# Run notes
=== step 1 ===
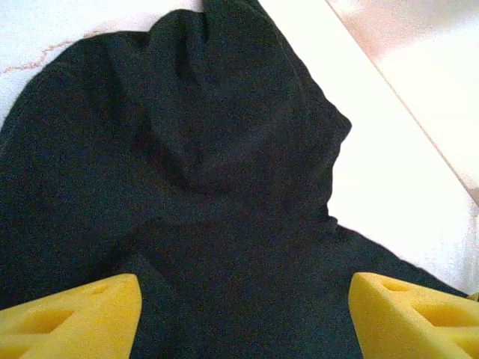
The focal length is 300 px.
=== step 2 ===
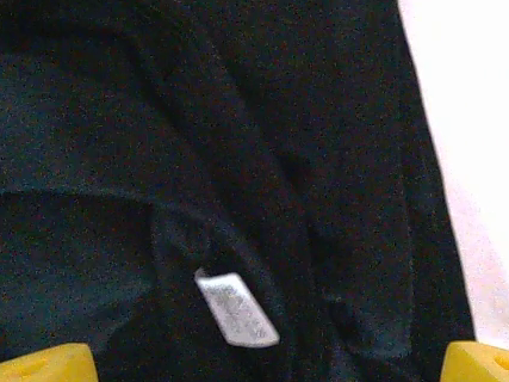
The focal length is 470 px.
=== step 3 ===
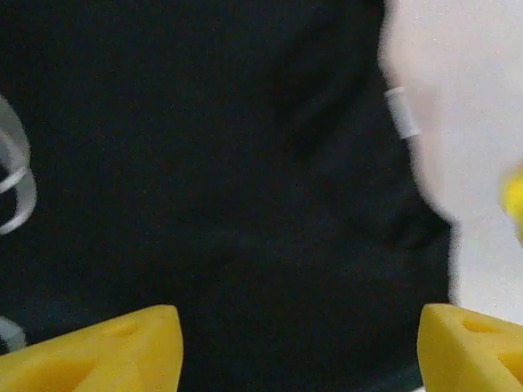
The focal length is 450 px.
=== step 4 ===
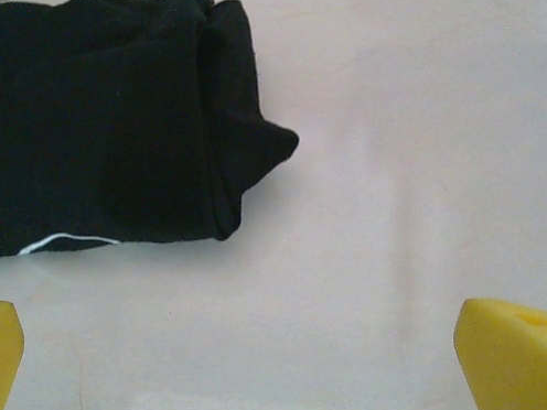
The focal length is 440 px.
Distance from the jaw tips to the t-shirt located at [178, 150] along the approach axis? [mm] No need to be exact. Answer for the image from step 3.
88 mm

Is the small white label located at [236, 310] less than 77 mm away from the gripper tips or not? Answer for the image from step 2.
Yes

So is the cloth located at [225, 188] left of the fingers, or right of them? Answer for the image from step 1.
Left

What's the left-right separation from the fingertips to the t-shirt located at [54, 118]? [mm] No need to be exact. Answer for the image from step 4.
71 mm left

